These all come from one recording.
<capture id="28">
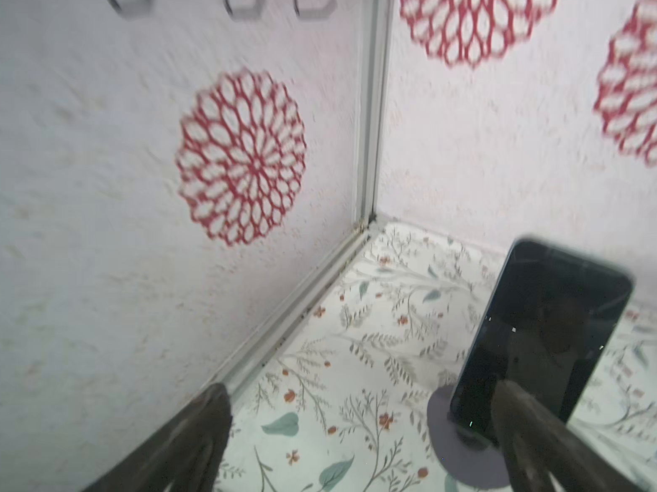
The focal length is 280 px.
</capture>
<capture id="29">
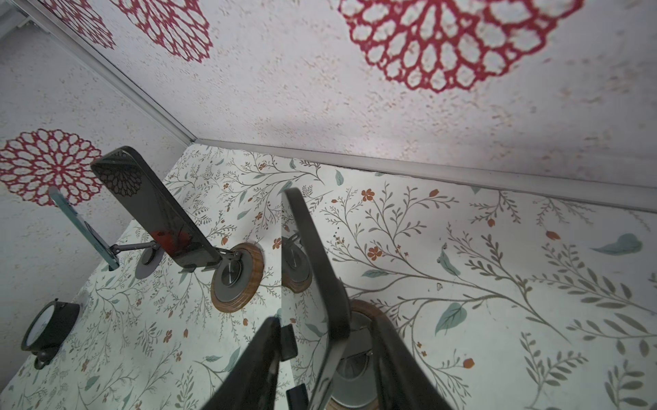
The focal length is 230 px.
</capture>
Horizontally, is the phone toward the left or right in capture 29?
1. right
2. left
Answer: 2.
